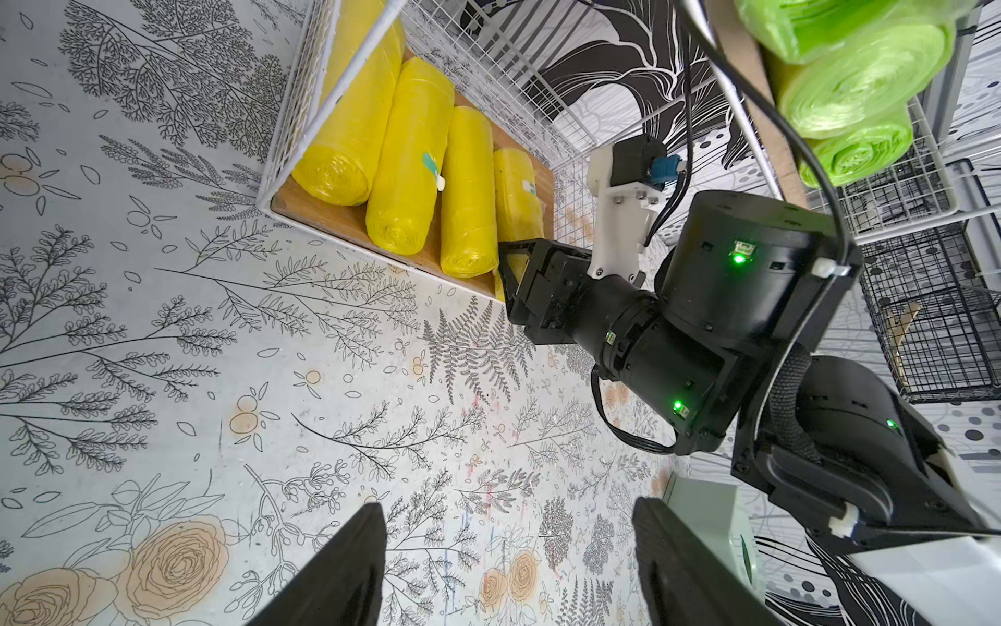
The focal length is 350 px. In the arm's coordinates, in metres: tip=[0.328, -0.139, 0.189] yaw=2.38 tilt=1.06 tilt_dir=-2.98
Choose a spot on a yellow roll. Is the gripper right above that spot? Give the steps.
Yellow roll: pixel (404, 188)
Spot straight below the gripper: (289, 470)
Gap right in the picture ≈ 0.024 m
Gap up in the picture ≈ 0.167 m
Picture right, in the arm's axes = (cos(yaw), sin(yaw)) = (cos(2.38), sin(2.38)) = (-0.724, 0.690)
Picture up, in the arm's axes = (-sin(yaw), cos(yaw)) = (-0.690, -0.724)
Move = gap right · picture right + gap up · picture up = 0.024 · (-0.724, 0.690) + 0.167 · (-0.690, -0.724) = (-0.133, -0.104) m
Target = tip + move = (0.328, -0.139) + (-0.133, -0.104) = (0.195, -0.243) m
Length of the move = √((-0.133)² + (-0.104)²) = 0.169 m
Lined up (within 0.02 m)? 0.169 ≥ 0.02, so no
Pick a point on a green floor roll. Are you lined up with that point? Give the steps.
Green floor roll: pixel (835, 92)
Spot straight below the gripper: (289, 470)
Gap right in the picture ≈ 0.088 m
Gap up in the picture ≈ 0.138 m
Picture right, in the arm's axes = (cos(yaw), sin(yaw)) = (cos(2.38), sin(2.38)) = (-0.724, 0.690)
Picture up, in the arm's axes = (-sin(yaw), cos(yaw)) = (-0.690, -0.724)
Move = gap right · picture right + gap up · picture up = 0.088 · (-0.724, 0.690) + 0.138 · (-0.690, -0.724) = (-0.159, -0.039) m
Target = tip + move = (0.328, -0.139) + (-0.159, -0.039) = (0.169, -0.178) m
Length of the move = √((-0.159)² + (-0.039)²) = 0.164 m
Lined up (within 0.02 m)? 0.164 ≥ 0.02, so no
